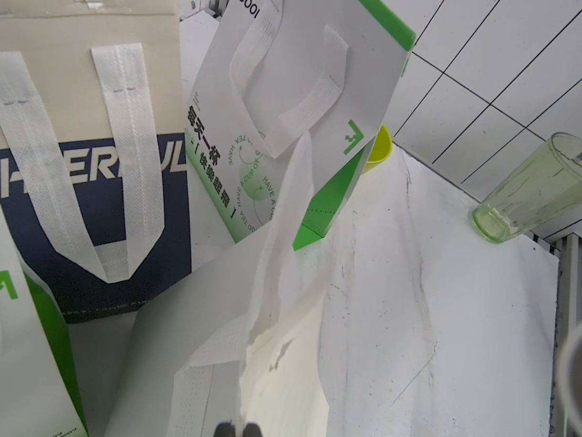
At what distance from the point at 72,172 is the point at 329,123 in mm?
193

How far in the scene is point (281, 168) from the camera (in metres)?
0.33

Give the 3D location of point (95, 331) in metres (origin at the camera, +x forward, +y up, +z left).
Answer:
(0.291, -0.097, 0.178)

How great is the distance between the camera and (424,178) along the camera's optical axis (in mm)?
596

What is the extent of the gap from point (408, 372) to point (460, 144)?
40.9 cm

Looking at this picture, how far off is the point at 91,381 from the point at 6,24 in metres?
0.25

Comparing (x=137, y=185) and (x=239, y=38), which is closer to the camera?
(x=137, y=185)

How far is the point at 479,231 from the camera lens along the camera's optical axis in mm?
578

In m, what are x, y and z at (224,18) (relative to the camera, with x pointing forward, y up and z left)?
(0.349, 0.183, 0.068)

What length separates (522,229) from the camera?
1.782ft

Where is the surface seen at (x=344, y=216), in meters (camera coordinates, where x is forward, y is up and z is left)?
(0.487, 0.001, -0.066)

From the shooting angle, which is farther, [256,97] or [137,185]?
[256,97]

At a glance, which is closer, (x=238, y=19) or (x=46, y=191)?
(x=46, y=191)

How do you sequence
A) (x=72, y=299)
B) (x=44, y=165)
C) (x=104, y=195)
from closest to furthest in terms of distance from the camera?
1. (x=44, y=165)
2. (x=104, y=195)
3. (x=72, y=299)

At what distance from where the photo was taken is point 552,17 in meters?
0.53

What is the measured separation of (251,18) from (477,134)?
1.516ft

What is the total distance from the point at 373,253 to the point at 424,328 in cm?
10.0

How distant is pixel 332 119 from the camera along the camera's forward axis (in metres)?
0.29

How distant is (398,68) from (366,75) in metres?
0.03

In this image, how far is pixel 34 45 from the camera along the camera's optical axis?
0.15 meters

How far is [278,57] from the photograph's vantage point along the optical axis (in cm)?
31.5

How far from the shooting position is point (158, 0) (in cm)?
16.6

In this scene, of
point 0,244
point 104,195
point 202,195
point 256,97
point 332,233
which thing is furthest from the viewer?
point 332,233
